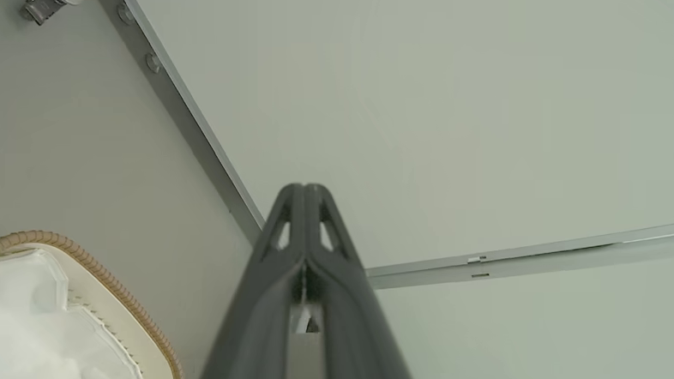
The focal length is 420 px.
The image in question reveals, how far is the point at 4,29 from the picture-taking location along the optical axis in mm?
484

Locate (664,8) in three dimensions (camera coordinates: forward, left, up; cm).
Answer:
(56.1, -42.1, 23.4)

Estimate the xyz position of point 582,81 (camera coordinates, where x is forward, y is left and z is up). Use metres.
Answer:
(0.638, -0.355, 0.157)

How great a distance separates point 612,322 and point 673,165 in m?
0.40

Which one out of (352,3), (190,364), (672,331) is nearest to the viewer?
(352,3)

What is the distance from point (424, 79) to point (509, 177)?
0.786 ft

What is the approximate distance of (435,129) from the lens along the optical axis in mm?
712

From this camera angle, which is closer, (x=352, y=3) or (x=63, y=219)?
(x=63, y=219)

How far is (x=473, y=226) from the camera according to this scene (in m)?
0.83

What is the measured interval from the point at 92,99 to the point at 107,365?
0.39 meters

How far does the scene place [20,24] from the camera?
1.659ft

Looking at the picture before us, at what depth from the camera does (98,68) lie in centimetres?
62.3

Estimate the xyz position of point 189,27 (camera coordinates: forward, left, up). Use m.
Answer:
(0.645, 0.236, 0.263)

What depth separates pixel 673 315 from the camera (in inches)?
35.68

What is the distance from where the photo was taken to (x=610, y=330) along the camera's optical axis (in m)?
0.96

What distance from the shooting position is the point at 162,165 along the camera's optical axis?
2.374ft

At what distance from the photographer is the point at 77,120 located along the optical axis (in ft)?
1.87

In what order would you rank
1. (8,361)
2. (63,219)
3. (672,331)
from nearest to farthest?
(8,361) → (63,219) → (672,331)

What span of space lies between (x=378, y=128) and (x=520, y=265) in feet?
1.38

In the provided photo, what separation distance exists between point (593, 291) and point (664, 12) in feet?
1.83

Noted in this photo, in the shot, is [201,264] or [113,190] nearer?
[113,190]

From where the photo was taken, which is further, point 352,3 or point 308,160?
point 308,160

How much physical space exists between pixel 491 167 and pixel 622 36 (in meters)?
0.26
